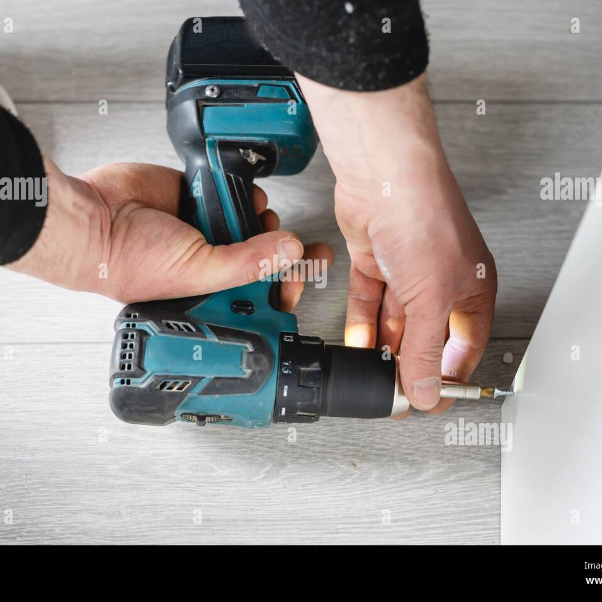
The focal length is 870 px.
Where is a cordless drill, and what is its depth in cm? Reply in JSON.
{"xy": [248, 318], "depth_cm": 54.6}
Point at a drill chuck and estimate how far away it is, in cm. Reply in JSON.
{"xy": [334, 381], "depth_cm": 52.9}
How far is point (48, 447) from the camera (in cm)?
60.8
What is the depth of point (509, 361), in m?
0.61
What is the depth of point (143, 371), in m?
0.51
